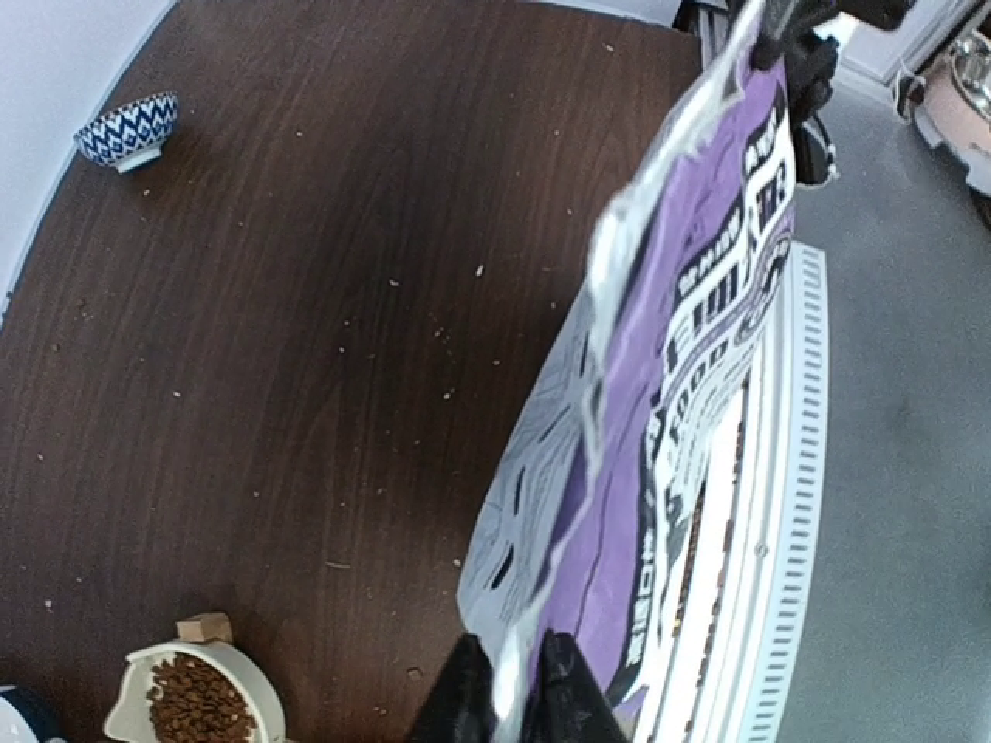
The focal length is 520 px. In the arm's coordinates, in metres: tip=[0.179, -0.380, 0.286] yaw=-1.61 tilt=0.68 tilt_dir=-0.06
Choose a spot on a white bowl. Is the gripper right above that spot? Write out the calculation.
White bowl: pixel (129, 720)
Going straight down, the gripper lands at: (514, 657)
Gap right in the image ≈ -0.281 m
Gap up in the image ≈ -0.149 m
Image right, in the arm's axes = (cos(yaw), sin(yaw)) = (cos(-1.61), sin(-1.61)) = (-0.039, -0.999)
Image up, in the arm's axes = (-sin(yaw), cos(yaw)) = (0.999, -0.039)
Move = gap right * image right + gap up * image up = -0.281 * (-0.039, -0.999) + (-0.149) * (0.999, -0.039) = (-0.138, 0.287) m
New position = tip + move = (0.179, -0.380) + (-0.138, 0.287) = (0.041, -0.093) m
Distance to move = sqrt((-0.138)^2 + 0.287^2) = 0.318 m
Lined up (within 0.02 m)? 0.318 >= 0.02, so no
